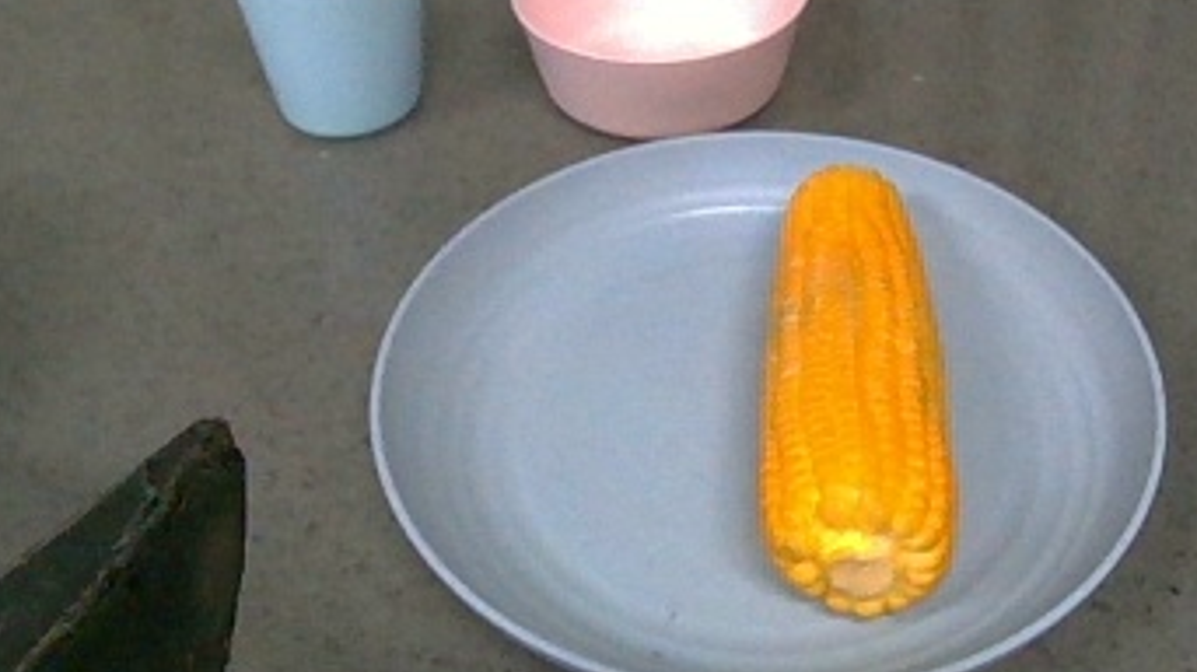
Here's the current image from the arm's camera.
<question>Tearing strips off a print of this image starting at its top, which of the cup near [316, 8] or the corn near [859, 474] is torn away first?</question>
<answer>the cup</answer>
<question>If the picture were reflected across its vertical centre line, is the cup near [316, 8] then to the left or right of the corn near [859, 474]?</question>
<answer>right</answer>
<question>To push the cup near [316, 8] off the nearer of the photo's left and right edges, which side of it do I poke, left or right?</question>
<answer>right</answer>
